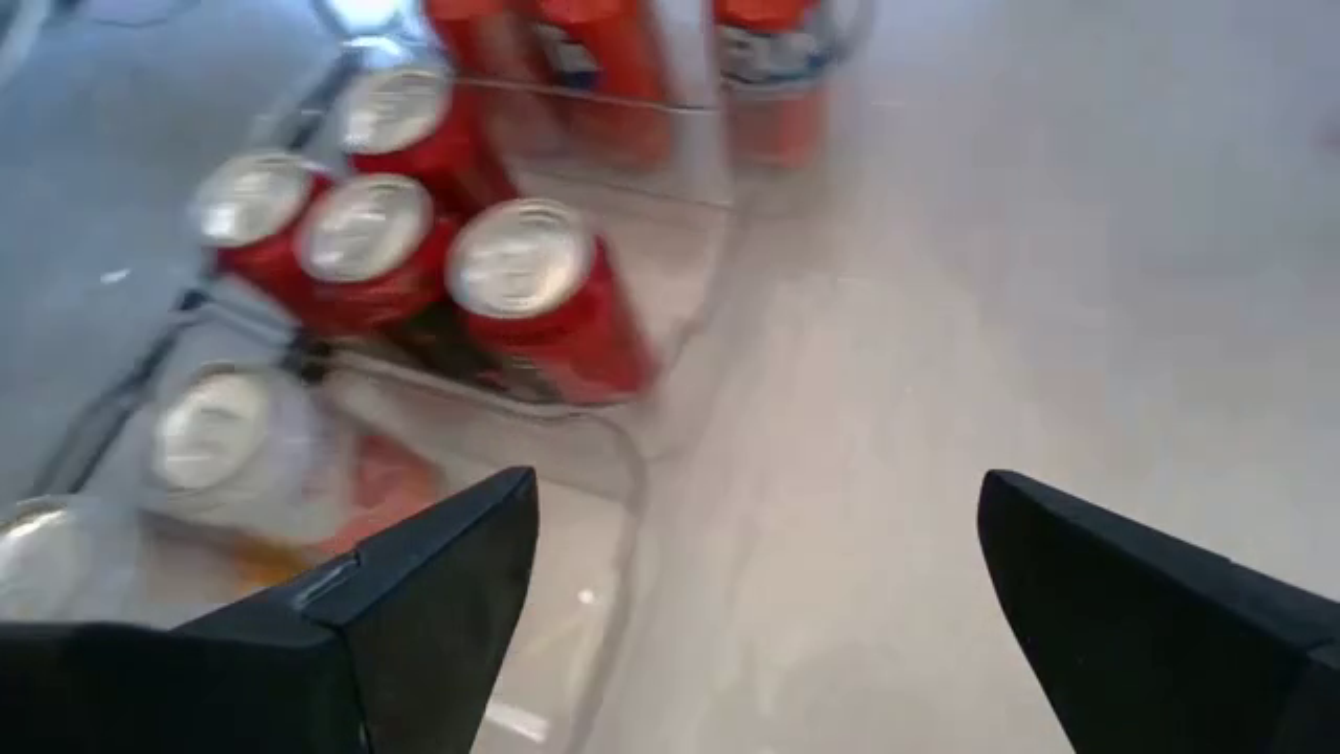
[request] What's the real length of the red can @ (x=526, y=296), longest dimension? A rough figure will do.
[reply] 89 millimetres
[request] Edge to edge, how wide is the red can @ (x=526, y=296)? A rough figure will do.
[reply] 58 millimetres
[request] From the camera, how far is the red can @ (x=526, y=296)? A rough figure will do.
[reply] 251 millimetres
